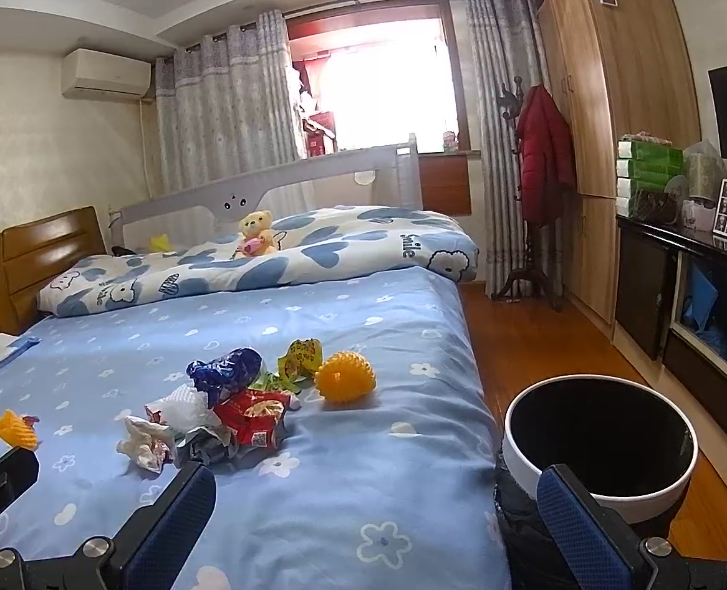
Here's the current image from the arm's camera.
What is the distance between the camera and the spot at (262, 114)?
Answer:
6.3 feet
What's the z-distance of the spot at (62, 206) from the camera?
Answer:
4.5 feet
Distance of the spot at (124, 136) from the lens?
Answer:
5.6 feet
Camera-to-spot at (667, 159) range?
Answer:
3.6 feet
In three-dimensional space, how far apart are the spot at (62, 206) and the spot at (209, 50)?
Answer:
3.8 feet
how far away is the spot at (209, 50) from the camera in this shot
Answer:
5.8 feet
The spot at (505, 551) and the spot at (431, 412): which is further from the camera?
Answer:
the spot at (431, 412)
How far apart are the spot at (667, 159) and the spot at (262, 114) in real space, point to point?
Answer:
6.4 feet
